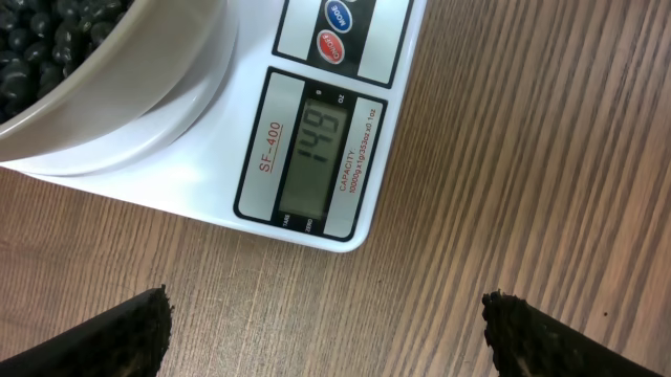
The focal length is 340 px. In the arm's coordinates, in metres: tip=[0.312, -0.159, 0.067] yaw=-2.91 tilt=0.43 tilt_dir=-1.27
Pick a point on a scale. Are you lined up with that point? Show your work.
Scale: at (253, 156)
Where the gripper would land: (339, 251)
Error right in the image: about -0.037 m
Error up in the image: about 0.047 m
Image right, in the arm's axes = (cos(yaw), sin(yaw)) = (cos(-2.91), sin(-2.91)) = (-0.973, -0.230)
Image up, in the arm's axes = (-sin(yaw), cos(yaw)) = (0.230, -0.973)
Move = error right * image right + error up * image up = -0.037 * (-0.973, -0.230) + 0.047 * (0.230, -0.973) = (0.047, -0.037) m
Target = tip + move = (0.312, -0.159) + (0.047, -0.037) = (0.359, -0.196) m
Distance to move = sqrt(0.047^2 + (-0.037)^2) = 0.060 m
Lined up (within 0.02 m)? 0.060 >= 0.02, so no
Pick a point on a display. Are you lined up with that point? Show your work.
Display: at (322, 126)
Where the gripper would land: (339, 251)
Error right in the image: about -0.007 m
Error up in the image: about 0.060 m
Image right, in the arm's axes = (cos(yaw), sin(yaw)) = (cos(-2.91), sin(-2.91)) = (-0.973, -0.230)
Image up, in the arm's axes = (-sin(yaw), cos(yaw)) = (0.230, -0.973)
Move = error right * image right + error up * image up = -0.007 * (-0.973, -0.230) + 0.060 * (0.230, -0.973) = (0.021, -0.057) m
Target = tip + move = (0.312, -0.159) + (0.021, -0.057) = (0.333, -0.216) m
Distance to move = sqrt(0.021^2 + (-0.057)^2) = 0.061 m
Lined up (within 0.02 m)? 0.061 >= 0.02, so no
